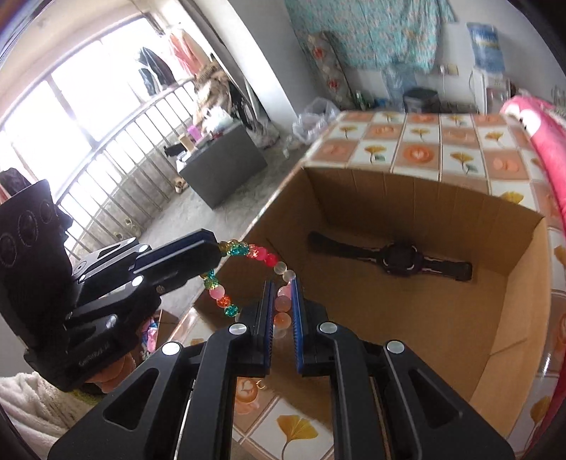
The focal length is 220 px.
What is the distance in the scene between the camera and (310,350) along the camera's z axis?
0.074 m

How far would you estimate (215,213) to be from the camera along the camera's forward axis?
5.023 feet

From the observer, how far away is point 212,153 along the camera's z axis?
1.344m

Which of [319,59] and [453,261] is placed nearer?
[453,261]

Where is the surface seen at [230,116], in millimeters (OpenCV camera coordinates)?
(-436, -957, 1630)

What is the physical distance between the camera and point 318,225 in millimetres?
342

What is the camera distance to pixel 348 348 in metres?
0.069

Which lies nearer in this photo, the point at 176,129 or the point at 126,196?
the point at 126,196

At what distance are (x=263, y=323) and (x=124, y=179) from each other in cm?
250.8

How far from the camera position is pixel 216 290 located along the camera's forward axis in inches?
4.90

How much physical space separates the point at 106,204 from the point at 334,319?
2.465 meters

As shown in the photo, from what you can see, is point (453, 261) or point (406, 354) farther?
point (453, 261)

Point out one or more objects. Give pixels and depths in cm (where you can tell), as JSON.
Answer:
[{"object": "black wristwatch", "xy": [396, 260], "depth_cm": 25.1}, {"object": "dark cabinet", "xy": [222, 165], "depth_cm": 143.2}, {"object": "bracelet", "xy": [262, 253]}, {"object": "box floor", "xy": [407, 318], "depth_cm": 21.0}]

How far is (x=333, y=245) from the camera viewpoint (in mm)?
318

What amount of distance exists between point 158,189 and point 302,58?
1.995m

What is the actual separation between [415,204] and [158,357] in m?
0.265

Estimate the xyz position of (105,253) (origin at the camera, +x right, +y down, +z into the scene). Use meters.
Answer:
(-0.151, 0.019, 0.140)

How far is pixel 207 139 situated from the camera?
4.528 ft
